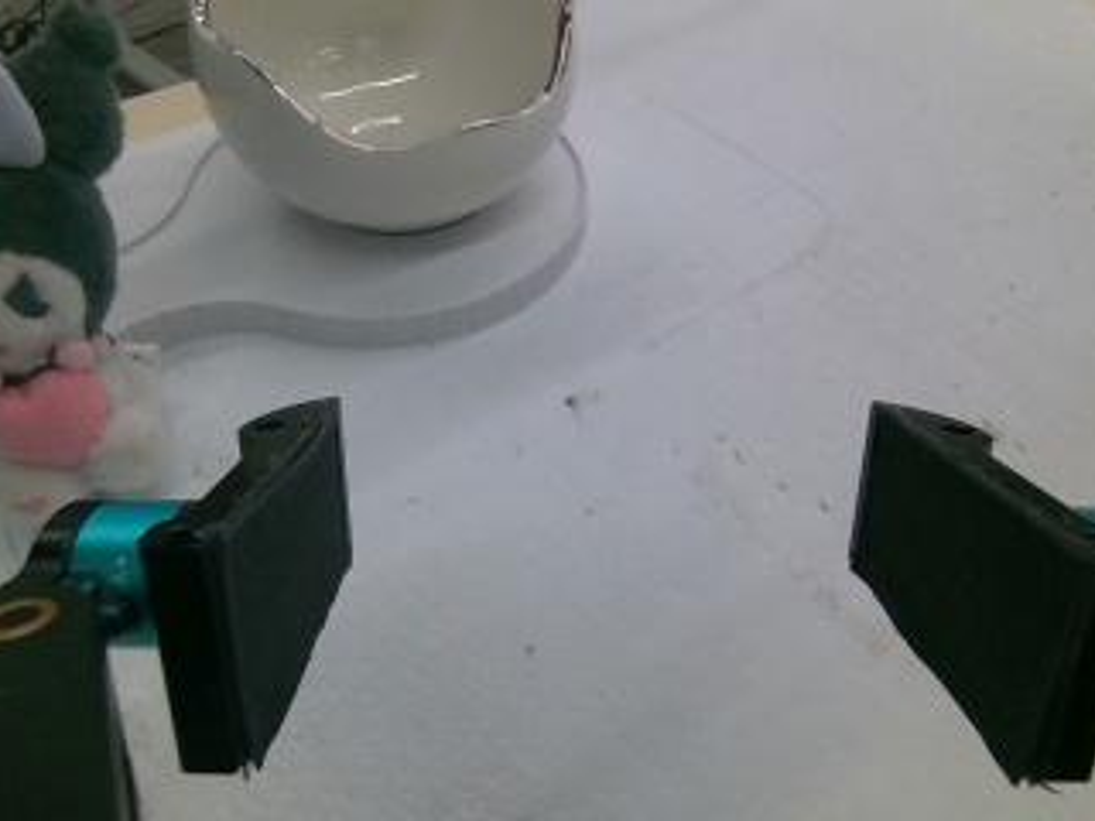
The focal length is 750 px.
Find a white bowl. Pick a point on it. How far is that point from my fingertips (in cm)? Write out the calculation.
Where the fingertips would meet: pixel (594, 460), depth ≈ 11.4 cm
White bowl: pixel (388, 100), depth ≈ 30.4 cm
Ahead = object depth − fingertip depth = 30.4 − 11.4 = 19.0 cm
Right of the fingertips ≈ -6.8 cm
Down from the fingertips ≈ -13.5 cm
Straight-line distance = √(ahead² + right² + down²) = √(19.0² + (-6.8)² + (-13.5)²) = 24.3 cm
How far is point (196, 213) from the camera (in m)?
0.297
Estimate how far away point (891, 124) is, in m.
0.380
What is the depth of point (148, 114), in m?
0.392
